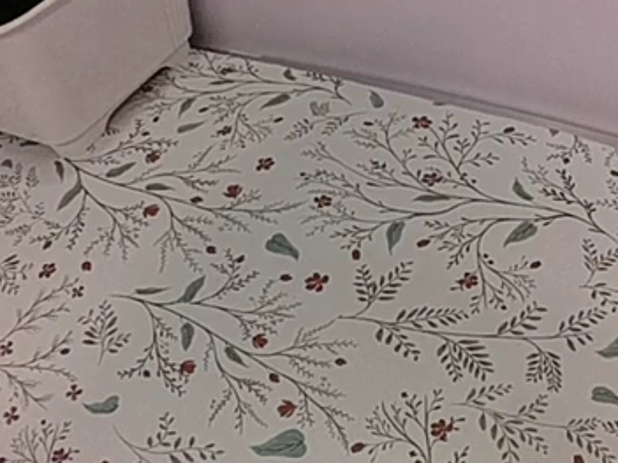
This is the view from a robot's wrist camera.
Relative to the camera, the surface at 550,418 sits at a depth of 0.330 meters.
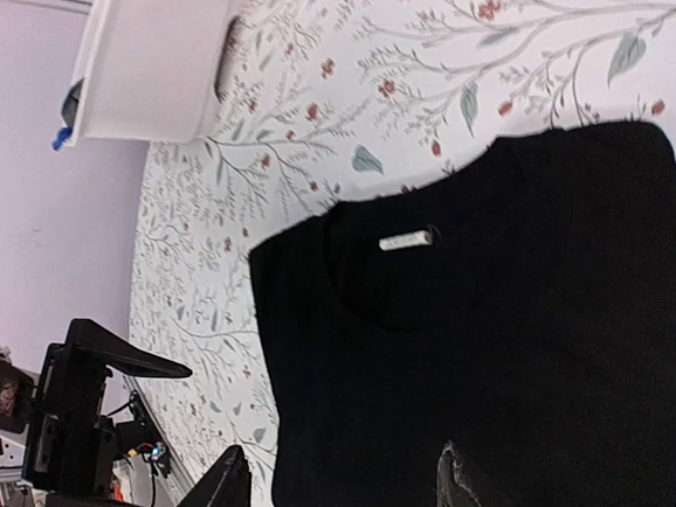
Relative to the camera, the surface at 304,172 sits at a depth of 0.324 meters.
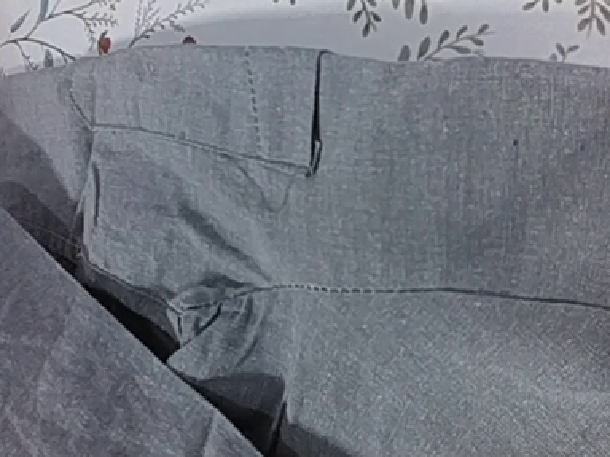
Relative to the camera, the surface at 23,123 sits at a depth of 0.261 meters.
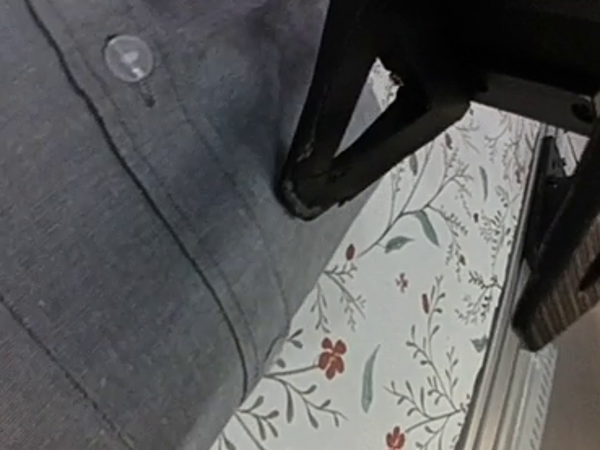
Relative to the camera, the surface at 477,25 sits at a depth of 0.155 meters.
